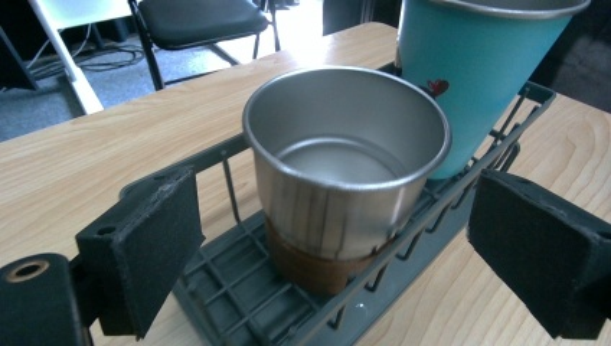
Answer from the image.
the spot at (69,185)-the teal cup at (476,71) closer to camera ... The teal cup at (476,71)
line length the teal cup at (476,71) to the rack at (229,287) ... 0.165 metres
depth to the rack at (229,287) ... 0.169 metres
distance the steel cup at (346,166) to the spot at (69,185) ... 0.243 metres
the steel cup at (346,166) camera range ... 0.158 metres
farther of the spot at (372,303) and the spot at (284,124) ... The spot at (372,303)
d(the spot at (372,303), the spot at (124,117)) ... 0.305 metres
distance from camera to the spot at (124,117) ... 0.330 metres
